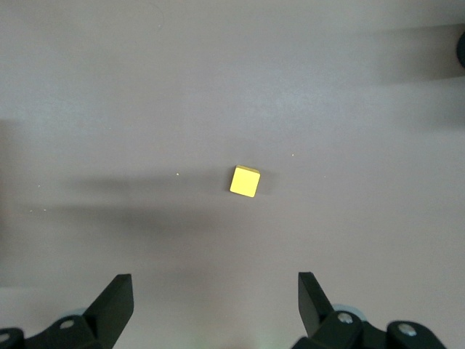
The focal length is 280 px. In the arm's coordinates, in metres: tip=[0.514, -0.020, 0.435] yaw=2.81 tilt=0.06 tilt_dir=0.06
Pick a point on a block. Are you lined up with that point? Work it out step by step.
Block: at (244, 182)
Where the gripper would land: (238, 177)
Gap right in the image: about 0.011 m
Gap up in the image: about -0.010 m
Image right, in the arm's axes = (cos(yaw), sin(yaw)) = (cos(2.81), sin(2.81)) = (-0.946, 0.326)
Image up, in the arm's axes = (-sin(yaw), cos(yaw)) = (-0.326, -0.946)
Move = gap right * image right + gap up * image up = 0.011 * (-0.946, 0.326) + (-0.010) * (-0.326, -0.946) = (-0.007, 0.013) m
Goal = tip + move = (0.514, -0.020) + (-0.007, 0.013) = (0.507, -0.007) m
Distance to move = sqrt((-0.007)^2 + 0.013^2) = 0.015 m
Lined up (within 0.02 m)? 0.015 < 0.02, so yes
